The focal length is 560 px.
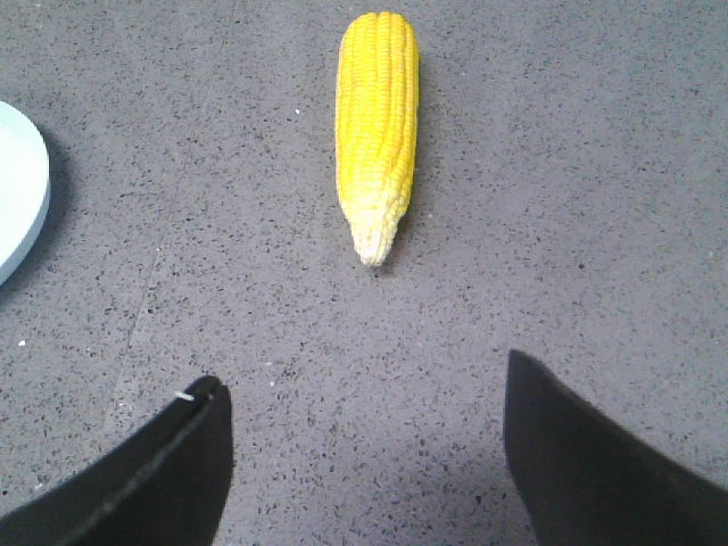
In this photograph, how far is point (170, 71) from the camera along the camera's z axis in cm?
40.0

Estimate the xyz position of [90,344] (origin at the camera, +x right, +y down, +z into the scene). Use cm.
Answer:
(-13.7, 4.3, 28.7)

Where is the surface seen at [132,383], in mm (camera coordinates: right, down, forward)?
(-112, 61, 276)

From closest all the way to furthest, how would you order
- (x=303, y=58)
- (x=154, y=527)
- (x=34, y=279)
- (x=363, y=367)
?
(x=154, y=527) < (x=363, y=367) < (x=34, y=279) < (x=303, y=58)

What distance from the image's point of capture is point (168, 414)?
0.095 metres

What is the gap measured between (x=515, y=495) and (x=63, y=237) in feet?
0.903

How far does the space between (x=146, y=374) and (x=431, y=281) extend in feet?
0.507

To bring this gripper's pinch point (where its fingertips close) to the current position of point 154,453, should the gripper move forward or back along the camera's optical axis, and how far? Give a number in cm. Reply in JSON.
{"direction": "back", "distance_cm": 3.3}

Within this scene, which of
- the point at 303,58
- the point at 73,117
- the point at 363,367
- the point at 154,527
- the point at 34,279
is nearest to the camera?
the point at 154,527

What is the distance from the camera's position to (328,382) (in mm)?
276

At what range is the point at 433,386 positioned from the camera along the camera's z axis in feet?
0.901

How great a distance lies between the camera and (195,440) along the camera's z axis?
0.309 ft

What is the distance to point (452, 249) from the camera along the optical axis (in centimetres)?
31.8

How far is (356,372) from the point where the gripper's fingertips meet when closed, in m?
0.164

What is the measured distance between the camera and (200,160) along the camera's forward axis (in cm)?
35.4

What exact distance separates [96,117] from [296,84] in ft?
0.442

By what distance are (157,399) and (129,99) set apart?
0.218m

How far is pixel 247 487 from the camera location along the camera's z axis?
251mm

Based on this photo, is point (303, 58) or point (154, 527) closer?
point (154, 527)

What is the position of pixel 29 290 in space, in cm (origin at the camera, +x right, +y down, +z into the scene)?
(-17.8, 1.7, 30.4)

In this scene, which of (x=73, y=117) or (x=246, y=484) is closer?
(x=246, y=484)

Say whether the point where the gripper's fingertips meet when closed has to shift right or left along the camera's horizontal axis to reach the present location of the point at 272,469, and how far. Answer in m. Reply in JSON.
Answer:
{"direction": "left", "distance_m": 0.043}

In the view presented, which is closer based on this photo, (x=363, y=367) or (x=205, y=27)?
(x=363, y=367)

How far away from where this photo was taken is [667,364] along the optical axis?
280 mm

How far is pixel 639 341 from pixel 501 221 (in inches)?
3.81

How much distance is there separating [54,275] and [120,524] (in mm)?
279

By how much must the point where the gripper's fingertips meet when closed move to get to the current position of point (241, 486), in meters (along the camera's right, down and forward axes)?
(-0.056, 0.069, 0.134)
